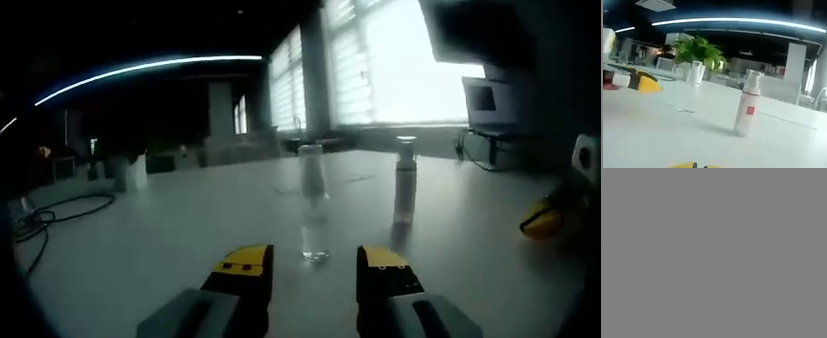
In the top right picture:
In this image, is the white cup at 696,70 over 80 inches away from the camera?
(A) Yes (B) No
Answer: (B) No
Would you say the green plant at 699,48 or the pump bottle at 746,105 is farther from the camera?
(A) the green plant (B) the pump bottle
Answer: (A) the green plant
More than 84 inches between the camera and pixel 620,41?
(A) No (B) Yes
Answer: (B) Yes
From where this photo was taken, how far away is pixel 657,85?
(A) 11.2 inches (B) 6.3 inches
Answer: (A) 11.2 inches
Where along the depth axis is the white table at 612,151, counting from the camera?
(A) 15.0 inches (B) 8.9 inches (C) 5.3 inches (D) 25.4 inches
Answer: (C) 5.3 inches
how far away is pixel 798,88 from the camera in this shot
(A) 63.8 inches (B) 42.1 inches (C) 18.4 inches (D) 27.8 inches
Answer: (B) 42.1 inches
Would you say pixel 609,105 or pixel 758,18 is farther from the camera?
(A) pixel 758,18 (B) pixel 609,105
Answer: (A) pixel 758,18
